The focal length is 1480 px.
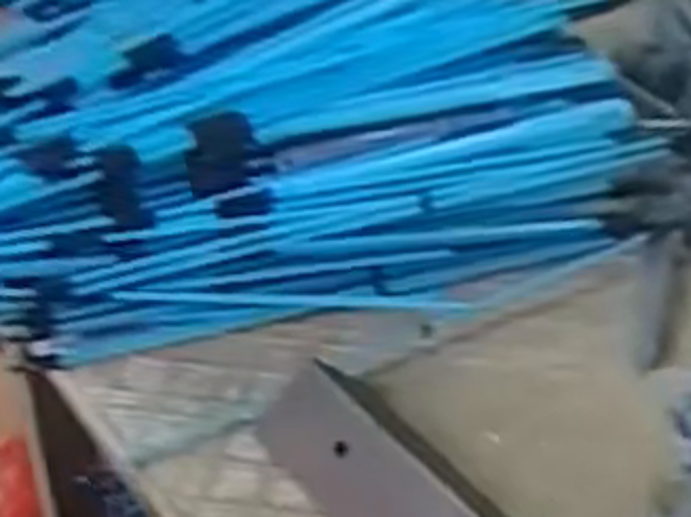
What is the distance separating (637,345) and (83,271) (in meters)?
0.213

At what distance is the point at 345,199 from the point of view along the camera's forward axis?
0.564 m

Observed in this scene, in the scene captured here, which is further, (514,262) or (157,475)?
(514,262)

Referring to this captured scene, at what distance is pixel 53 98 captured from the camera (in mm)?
572

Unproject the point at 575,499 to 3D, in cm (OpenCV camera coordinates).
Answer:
(7.9, 8.2, 50.2)

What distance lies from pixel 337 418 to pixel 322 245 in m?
0.085

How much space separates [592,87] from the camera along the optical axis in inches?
22.99

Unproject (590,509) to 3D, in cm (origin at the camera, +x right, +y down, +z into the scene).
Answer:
(8.3, 8.5, 50.0)

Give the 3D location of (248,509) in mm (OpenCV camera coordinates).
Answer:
(-34, 87, 510)

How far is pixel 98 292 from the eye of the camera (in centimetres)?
55.4

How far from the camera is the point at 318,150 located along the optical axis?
1.846 feet

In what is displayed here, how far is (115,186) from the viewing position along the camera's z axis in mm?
539

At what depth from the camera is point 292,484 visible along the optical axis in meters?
0.512

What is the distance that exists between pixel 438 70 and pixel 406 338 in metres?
0.109

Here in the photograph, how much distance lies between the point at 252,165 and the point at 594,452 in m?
0.166

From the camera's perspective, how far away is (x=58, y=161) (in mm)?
538

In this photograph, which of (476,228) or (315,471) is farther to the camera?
(476,228)

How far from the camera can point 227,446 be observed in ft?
1.735

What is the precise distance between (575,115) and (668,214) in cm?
7.1

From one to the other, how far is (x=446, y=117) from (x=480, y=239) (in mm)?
52

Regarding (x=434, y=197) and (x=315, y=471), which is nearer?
(x=315, y=471)
